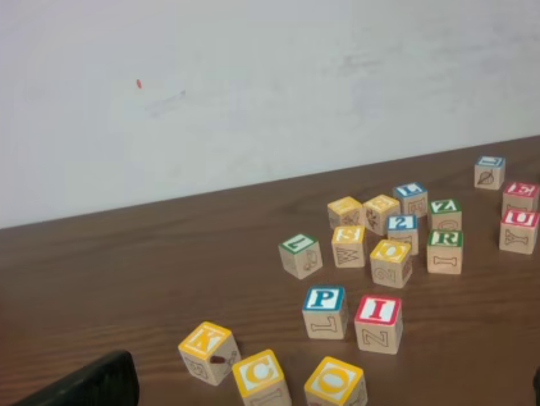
Looking through the camera, the yellow block at (256, 370) is about 0.279 metres away.
Edge to edge, the yellow block at (256, 370) spans 0.029 metres.
By my estimate, the cube at (335, 383) is 0.262 metres from the camera.
